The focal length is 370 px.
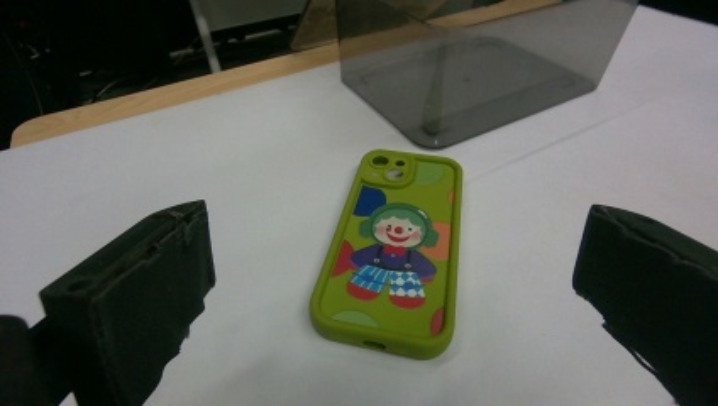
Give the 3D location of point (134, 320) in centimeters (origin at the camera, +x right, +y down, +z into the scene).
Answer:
(-3.8, 2.0, 6.1)

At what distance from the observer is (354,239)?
0.226 metres

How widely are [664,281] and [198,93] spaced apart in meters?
0.436

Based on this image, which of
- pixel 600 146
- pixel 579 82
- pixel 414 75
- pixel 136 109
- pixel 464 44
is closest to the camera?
pixel 464 44

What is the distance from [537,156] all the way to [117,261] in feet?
0.990

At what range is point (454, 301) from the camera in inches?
7.60

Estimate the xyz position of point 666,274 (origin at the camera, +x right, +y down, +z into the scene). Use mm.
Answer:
(55, 13, 66)

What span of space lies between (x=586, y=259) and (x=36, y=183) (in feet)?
1.215

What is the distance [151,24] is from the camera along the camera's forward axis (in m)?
1.359

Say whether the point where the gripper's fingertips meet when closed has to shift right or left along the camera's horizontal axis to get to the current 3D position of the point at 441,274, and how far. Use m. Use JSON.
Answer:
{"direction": "right", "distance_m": 0.036}

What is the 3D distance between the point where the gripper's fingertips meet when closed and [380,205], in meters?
0.133

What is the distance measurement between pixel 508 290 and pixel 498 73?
0.165 metres

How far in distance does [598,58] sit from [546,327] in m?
0.271

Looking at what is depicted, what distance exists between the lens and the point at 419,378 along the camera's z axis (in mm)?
178

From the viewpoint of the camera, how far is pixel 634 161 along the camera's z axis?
0.945ft

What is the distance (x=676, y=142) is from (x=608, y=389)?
241mm

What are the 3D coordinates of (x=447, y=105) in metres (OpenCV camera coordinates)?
(0.066, -0.073, 0.274)

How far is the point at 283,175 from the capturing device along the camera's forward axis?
11.31 inches

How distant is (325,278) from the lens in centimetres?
20.6

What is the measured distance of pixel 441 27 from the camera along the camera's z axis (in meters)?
0.236

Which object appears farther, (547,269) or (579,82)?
(579,82)

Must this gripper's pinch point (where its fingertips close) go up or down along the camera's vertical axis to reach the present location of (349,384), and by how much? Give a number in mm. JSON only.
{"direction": "down", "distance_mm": 80}

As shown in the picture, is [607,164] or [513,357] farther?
[607,164]

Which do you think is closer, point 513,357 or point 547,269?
point 513,357

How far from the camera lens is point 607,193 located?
26.4cm

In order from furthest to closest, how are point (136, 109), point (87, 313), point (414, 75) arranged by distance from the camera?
point (136, 109) → point (414, 75) → point (87, 313)

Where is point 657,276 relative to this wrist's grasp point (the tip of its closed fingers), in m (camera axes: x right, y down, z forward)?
(0.046, 0.006, -0.046)
